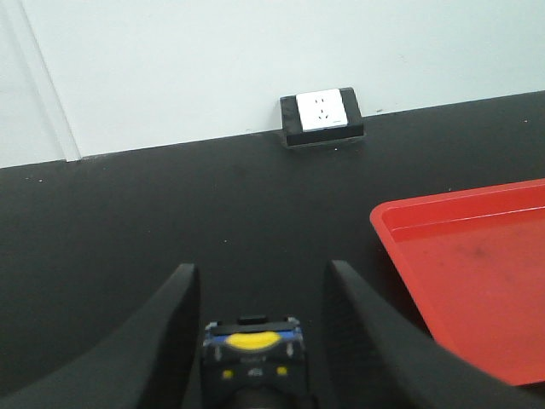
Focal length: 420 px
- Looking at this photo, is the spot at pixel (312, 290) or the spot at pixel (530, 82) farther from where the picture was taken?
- The spot at pixel (530, 82), it's more distant.
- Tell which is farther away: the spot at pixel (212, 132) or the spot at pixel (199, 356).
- Looks like the spot at pixel (212, 132).
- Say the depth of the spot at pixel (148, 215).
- Its depth is about 25.7 in.
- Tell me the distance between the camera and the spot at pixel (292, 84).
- The spot at pixel (292, 84) sits about 32.4 in away.
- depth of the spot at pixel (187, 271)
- I'd estimate 4.6 in.
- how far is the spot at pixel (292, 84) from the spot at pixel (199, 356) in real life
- About 22.7 in.
